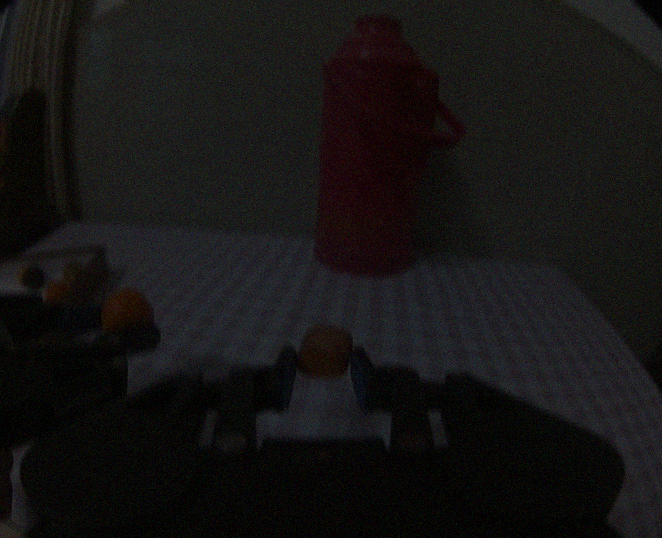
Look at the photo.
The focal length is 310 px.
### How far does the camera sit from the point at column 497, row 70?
Around 37.0 centimeters

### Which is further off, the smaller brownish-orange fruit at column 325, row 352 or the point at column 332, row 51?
The point at column 332, row 51

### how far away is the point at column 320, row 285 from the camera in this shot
Around 39.0 centimeters

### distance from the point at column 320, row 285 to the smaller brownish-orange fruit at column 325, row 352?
Around 25.7 centimeters

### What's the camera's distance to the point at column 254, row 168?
Around 52.4 centimeters

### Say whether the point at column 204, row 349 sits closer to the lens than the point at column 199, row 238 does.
Yes

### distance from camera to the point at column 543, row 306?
Around 36.3 centimeters

